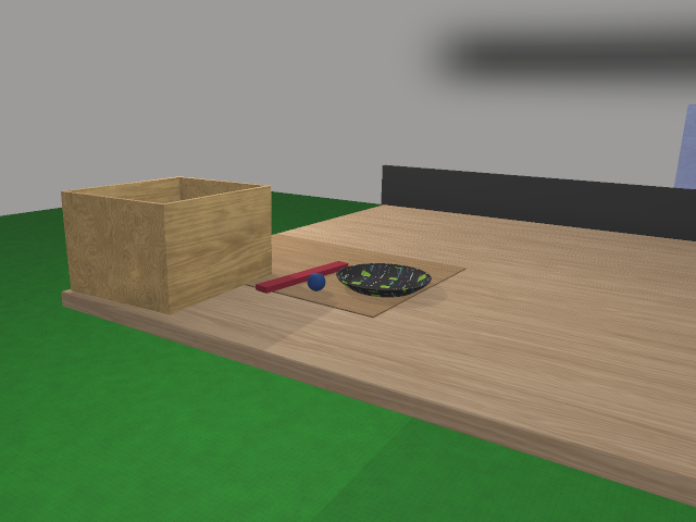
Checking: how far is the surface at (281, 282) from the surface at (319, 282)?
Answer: approximately 73 millimeters
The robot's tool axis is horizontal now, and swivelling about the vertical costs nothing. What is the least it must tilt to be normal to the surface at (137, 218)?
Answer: approximately 0°
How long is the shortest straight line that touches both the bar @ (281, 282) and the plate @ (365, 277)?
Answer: approximately 38 millimeters
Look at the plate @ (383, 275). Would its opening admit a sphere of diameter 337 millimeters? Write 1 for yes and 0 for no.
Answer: 0
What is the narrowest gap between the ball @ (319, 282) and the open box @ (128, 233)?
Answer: approximately 110 millimeters
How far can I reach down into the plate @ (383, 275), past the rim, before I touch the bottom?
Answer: approximately 17 millimeters
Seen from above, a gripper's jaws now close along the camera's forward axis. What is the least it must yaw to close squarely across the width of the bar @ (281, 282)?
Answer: approximately 51°
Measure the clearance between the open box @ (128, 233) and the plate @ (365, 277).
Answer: approximately 134 millimeters
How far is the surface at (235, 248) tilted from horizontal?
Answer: approximately 90°
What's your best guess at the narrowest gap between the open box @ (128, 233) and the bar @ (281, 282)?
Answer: approximately 36 millimeters
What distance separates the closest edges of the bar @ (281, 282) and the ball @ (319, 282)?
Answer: approximately 35 millimeters
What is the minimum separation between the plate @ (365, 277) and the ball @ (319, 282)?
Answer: approximately 22 millimeters
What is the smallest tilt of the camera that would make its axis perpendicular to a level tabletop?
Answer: approximately 75°
